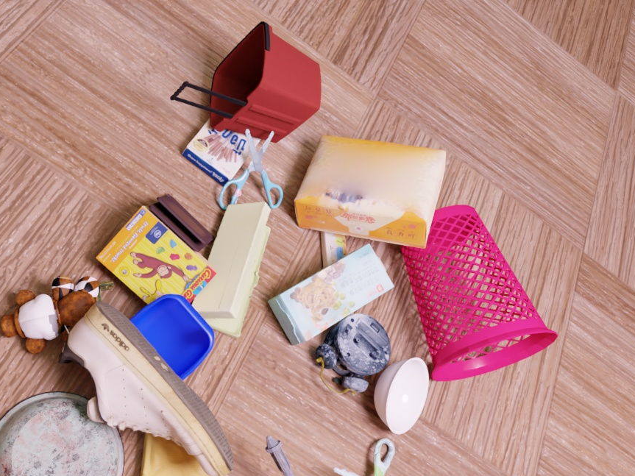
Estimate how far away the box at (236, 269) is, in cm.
93.5
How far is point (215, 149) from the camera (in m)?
1.02
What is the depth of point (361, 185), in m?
0.97
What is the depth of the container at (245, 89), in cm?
96.4
